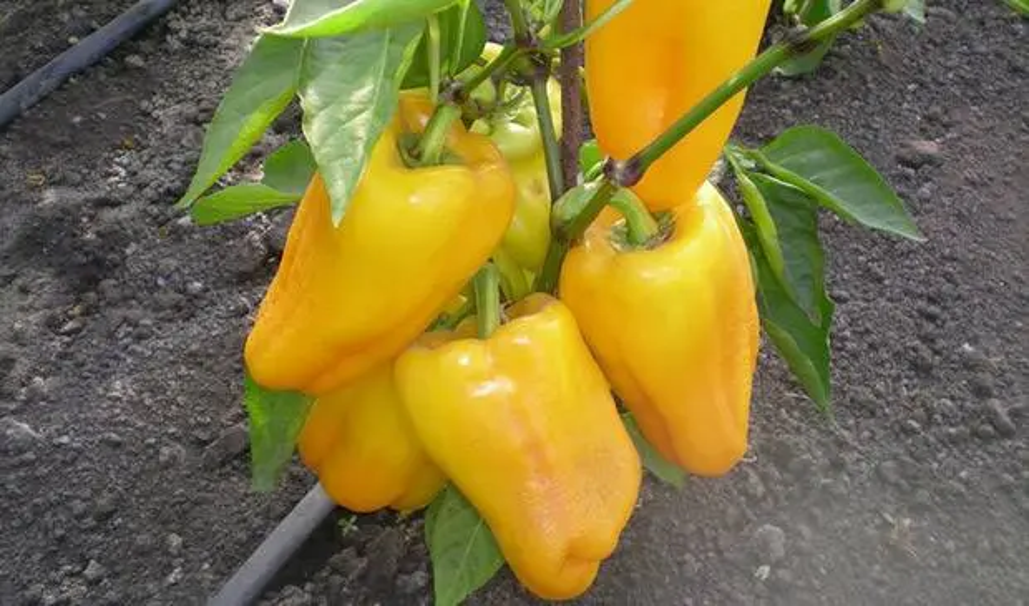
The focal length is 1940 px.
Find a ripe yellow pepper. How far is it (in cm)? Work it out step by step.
Location: (380, 259)
Edges: (264, 386), (487, 140)
Apparent size = √((487 − 264)² + (386 − 140)²) = 332 px
Actual size ≈ 11.8 cm
Distance = focal length × actual size ÷ apparent size = 1940 × 11.8 ÷ 332 = 69.0 cm
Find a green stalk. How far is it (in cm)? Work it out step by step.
Location: (548, 133)
Edges: (536, 68), (558, 196)
Apparent size = √((558 − 536)² + (196 − 68)²) = 130 px
Actual size ≈ 4.9 cm
Distance = focal length × actual size ÷ apparent size = 1940 × 4.9 ÷ 130 = 73.1 cm
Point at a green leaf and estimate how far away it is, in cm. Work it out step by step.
Location: (351, 102)
Edges: (332, 221), (372, 32)
Apparent size = √((372 − 332)² + (221 − 32)²) = 193 px
Actual size ≈ 5.9 cm
Distance = focal length × actual size ÷ apparent size = 1940 × 5.9 ÷ 193 = 59.3 cm
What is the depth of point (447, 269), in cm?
69.3
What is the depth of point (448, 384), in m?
0.705
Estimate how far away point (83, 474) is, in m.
0.943
